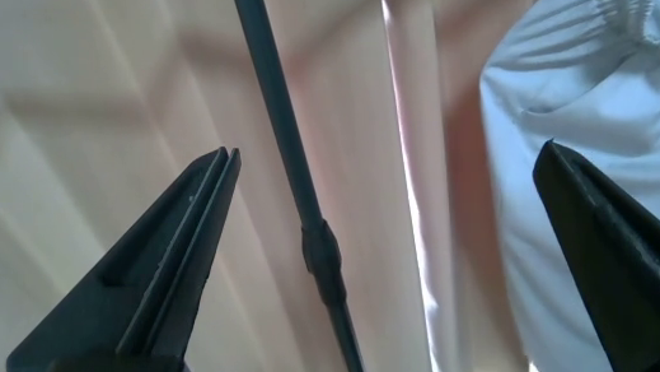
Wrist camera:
1. Seen from the camera, which is farther off, the surface at column 616, row 144 or the surface at column 254, row 219?
The surface at column 254, row 219
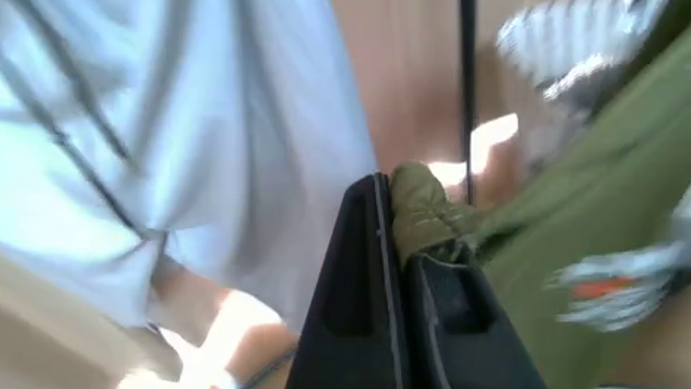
2. Seen from the camera, which is farther off, the surface at column 109, row 56 or the surface at column 542, row 70?
The surface at column 542, row 70
